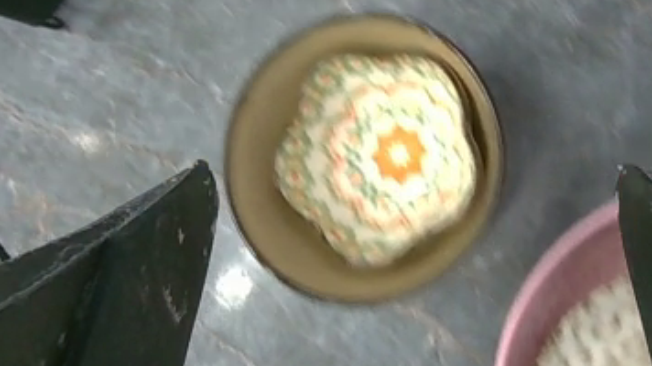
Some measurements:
Relative to the camera, the pink plate sits at a depth of 322 mm.
The tan bowl @ (292, 249) measures 127 mm across.
The tan bowl @ (292, 249) lies at roughly 323 mm from the camera.
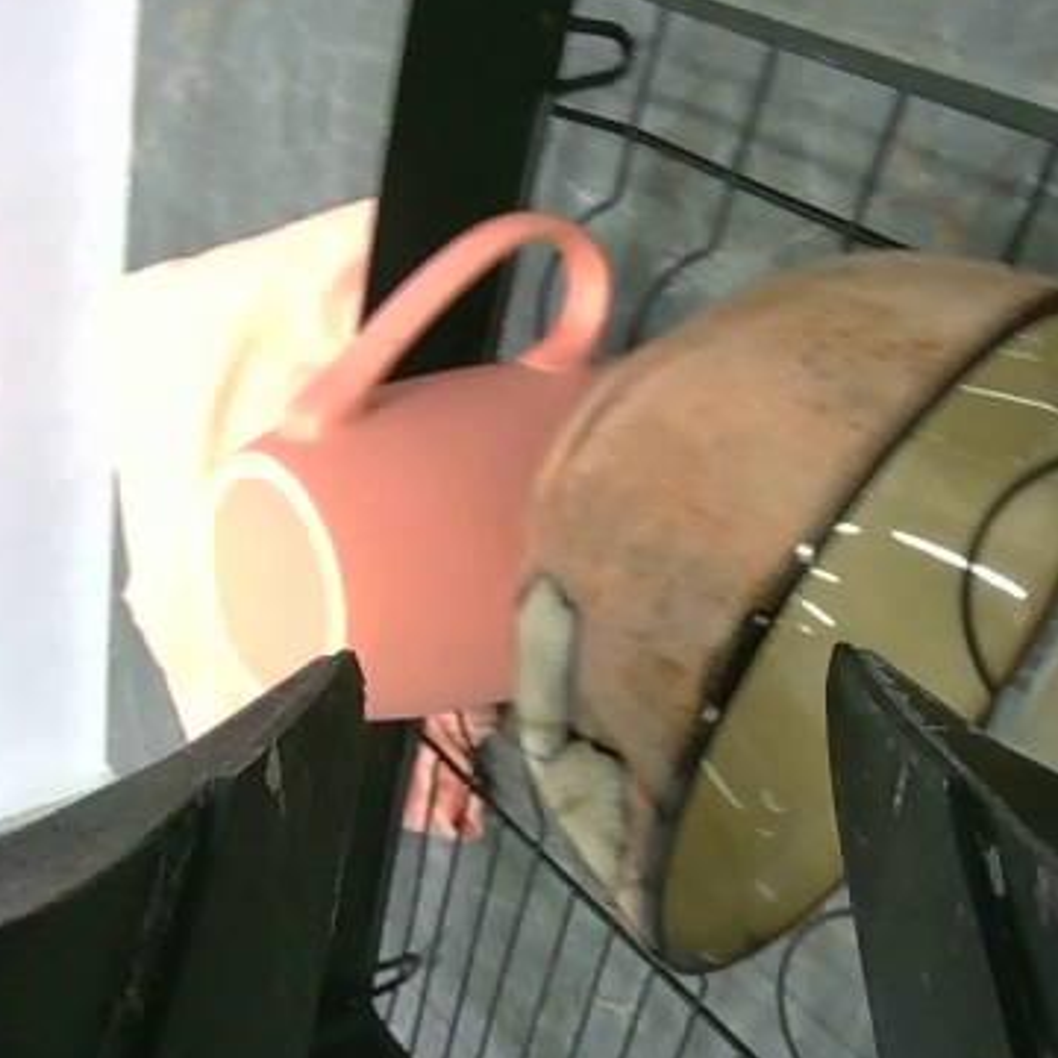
Relative to the camera, the pink mug sits at a depth of 226 mm.
The brown bowl measures 103 mm across.
The brown bowl lies at roughly 142 mm from the camera.
